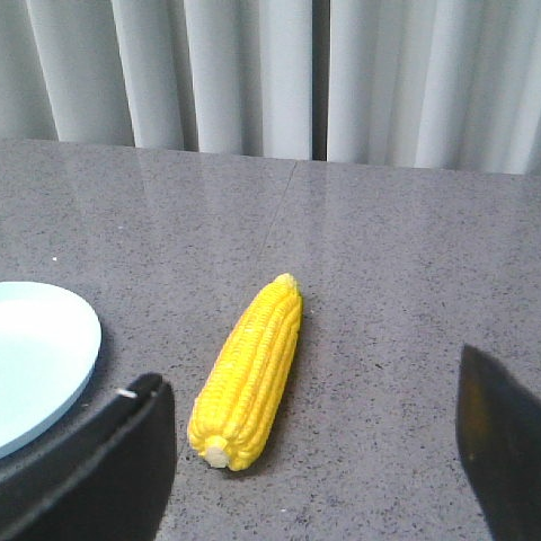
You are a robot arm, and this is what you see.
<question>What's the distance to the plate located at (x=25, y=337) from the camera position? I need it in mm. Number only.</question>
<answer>441</answer>
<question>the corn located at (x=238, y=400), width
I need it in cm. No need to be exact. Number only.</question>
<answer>5</answer>
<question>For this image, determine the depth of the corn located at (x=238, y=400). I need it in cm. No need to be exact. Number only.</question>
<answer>34</answer>
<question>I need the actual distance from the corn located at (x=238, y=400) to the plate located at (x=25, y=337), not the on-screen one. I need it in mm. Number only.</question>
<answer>211</answer>
